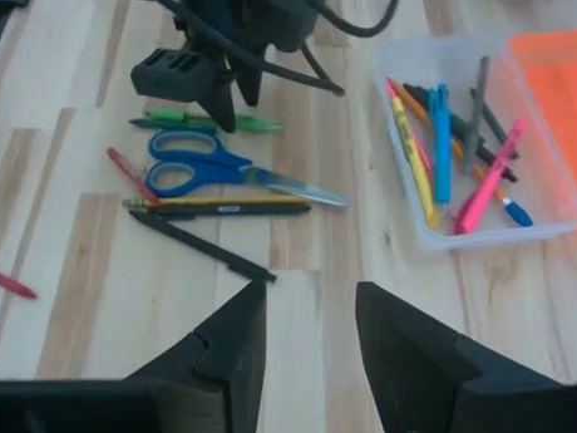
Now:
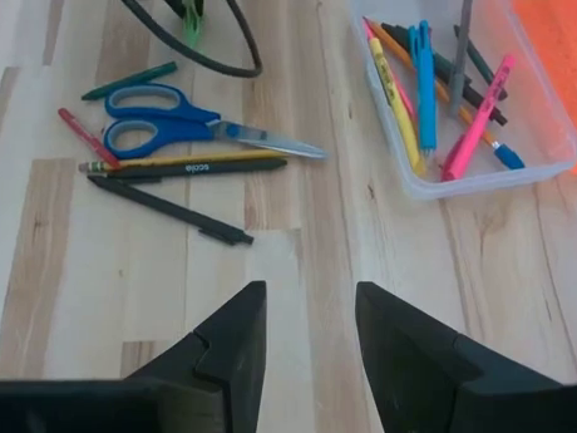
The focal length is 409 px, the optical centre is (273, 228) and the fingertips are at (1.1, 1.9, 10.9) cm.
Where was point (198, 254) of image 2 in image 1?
[225, 288]
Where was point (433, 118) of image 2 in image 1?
[448, 174]
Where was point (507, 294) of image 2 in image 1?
[513, 343]
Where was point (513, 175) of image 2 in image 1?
[522, 231]
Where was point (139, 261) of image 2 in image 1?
[172, 292]
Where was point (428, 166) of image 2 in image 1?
[441, 218]
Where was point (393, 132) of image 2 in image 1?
[409, 185]
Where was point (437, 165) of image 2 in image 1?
[450, 217]
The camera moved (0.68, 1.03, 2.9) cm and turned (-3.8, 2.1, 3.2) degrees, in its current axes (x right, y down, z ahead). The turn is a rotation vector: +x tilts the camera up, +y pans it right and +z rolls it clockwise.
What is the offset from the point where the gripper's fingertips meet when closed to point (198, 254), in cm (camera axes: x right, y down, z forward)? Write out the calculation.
Same point in image 1: (225, 288)
Lens distortion: small
Corrected for the turn = (225, 288) rotated by (3.8, -2.1, -3.2) degrees = (213, 264)
Disparity in x = 213 - 198 = 15 px
Pixels from centre = 213 - 273 = -60 px
Depth = (focal length * move right - pixels from centre * move ahead) / disparity = (409 * 0.68 - (-60) * 2.9) / 15 = (278.12 - (-174)) / 15 = 452.12 / 15 = 30.1 cm
Right of the camera = (x - centre x) * depth / focal length = (198 - 273) * 30.1 / 409 = -5.5 cm
Down from the camera = (y - centre y) * depth / focal length = (254 - 228) * 30.1 / 409 = 1.9 cm
Offset = (right, down, depth) - fingertips = (-5.5, 1.9, 30.1) - (1.1, 1.9, 10.9) = (-6.6, 0.0, 19.2) cm
Between the fingers? no
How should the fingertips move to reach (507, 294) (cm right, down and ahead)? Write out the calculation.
Same point in image 1: (513, 343)
Lens distortion: small
Corrected for the turn = (513, 343) rotated by (3.8, -2.1, -3.2) degrees = (495, 300)
Disparity in x = 495 - 507 = -12 px
Pixels from centre = 495 - 273 = 222 px
Depth = (focal length * move right - pixels from centre * move ahead) / disparity = (409 * 0.68 - 222 * 2.9) / (-12) = (278.12 - 643.8) / (-12) = -365.68 / (-12) = 30.5 cm
Right of the camera: about 17.6 cm
Down from the camera: about 5.0 cm
Offset = (right, down, depth) - fingertips = (17.6, 5.0, 30.5) - (1.1, 1.9, 10.9) = (16.5, 3.1, 19.6) cm
Between the fingers? no
